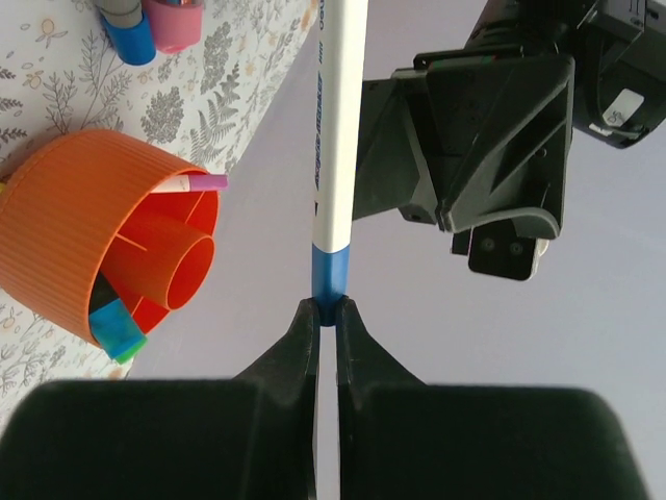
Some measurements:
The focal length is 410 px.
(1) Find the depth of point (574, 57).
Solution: roughly 22.1 centimetres
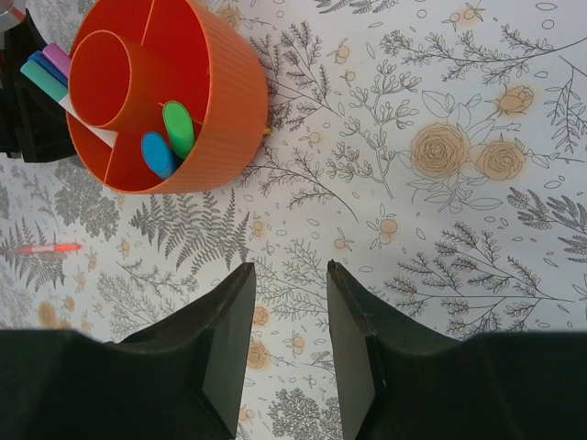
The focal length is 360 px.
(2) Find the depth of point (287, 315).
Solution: roughly 32.3 centimetres
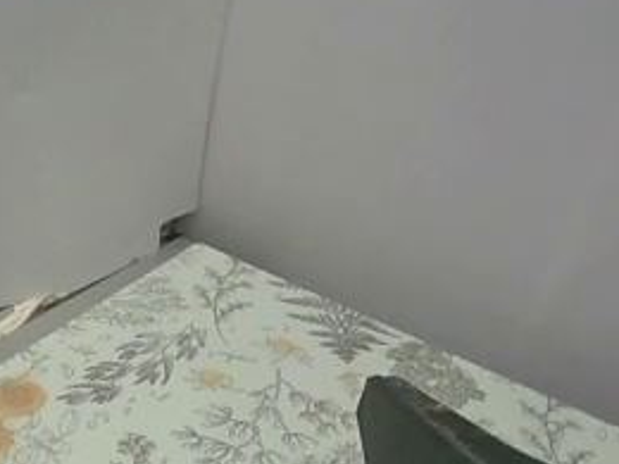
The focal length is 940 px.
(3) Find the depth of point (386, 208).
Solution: roughly 61.0 centimetres
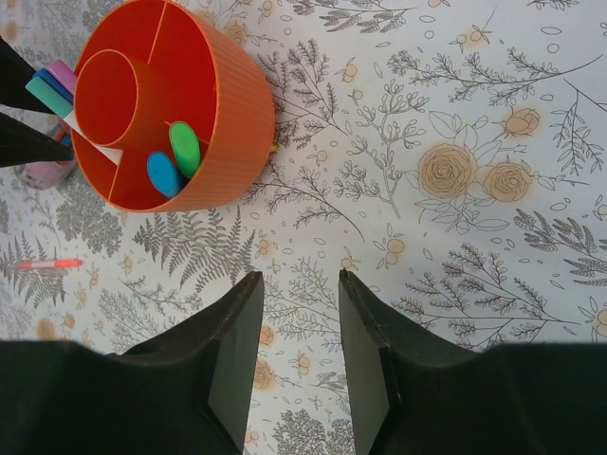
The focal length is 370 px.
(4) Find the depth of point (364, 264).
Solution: roughly 29.7 centimetres
